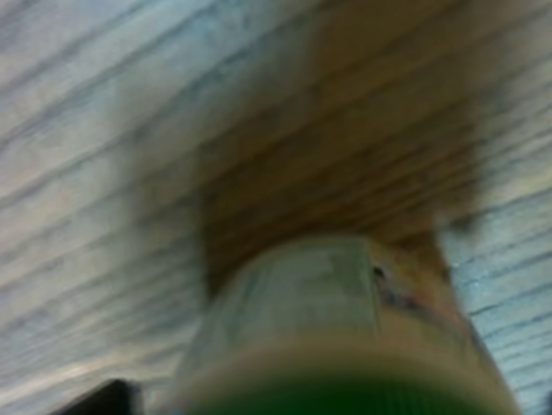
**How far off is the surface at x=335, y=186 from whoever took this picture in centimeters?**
roughly 11.1 cm

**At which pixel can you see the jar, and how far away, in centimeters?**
x=338, y=365, 7.0 cm

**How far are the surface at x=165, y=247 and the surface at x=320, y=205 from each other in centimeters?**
roughly 3.9 cm

